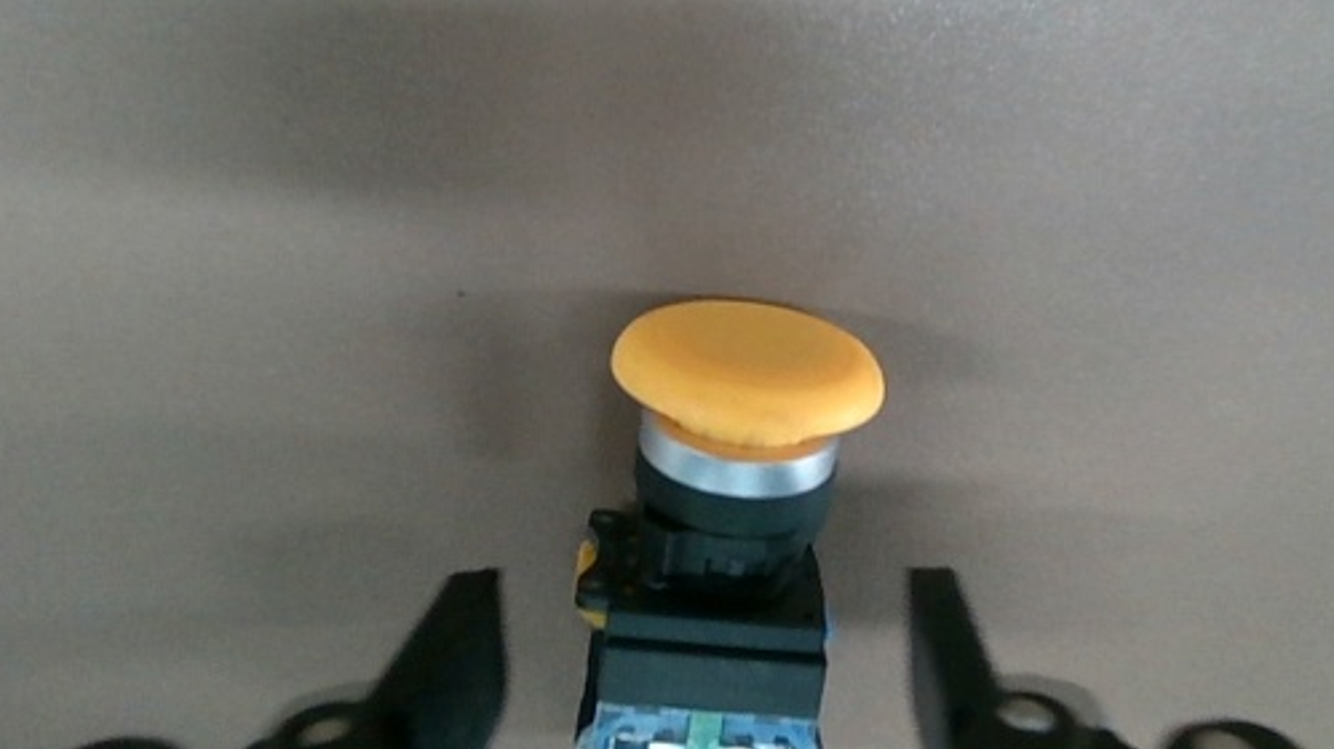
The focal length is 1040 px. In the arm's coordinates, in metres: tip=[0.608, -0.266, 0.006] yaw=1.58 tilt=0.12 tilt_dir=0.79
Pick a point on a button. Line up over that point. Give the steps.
Button: at (725, 539)
Where the gripper would land: (702, 613)
Gap right in the image ≈ 0.003 m
Gap up in the image ≈ 0.020 m
Image right, in the arm's axes = (cos(yaw), sin(yaw)) = (cos(1.58), sin(1.58)) = (-0.009, 1.000)
Image up, in the arm's axes = (-sin(yaw), cos(yaw)) = (-1.000, -0.009)
Move = gap right · image right + gap up · image up = 0.003 · (-0.009, 1.000) + 0.020 · (-1.000, -0.009) = (-0.020, 0.003) m
New position = tip + move = (0.608, -0.266) + (-0.020, 0.003) = (0.588, -0.263) m
Distance to move = √((-0.020)² + 0.003²) = 0.02022 m
Lined up before the move (within 0.02 m)? 0.02022 ≥ 0.02, so no
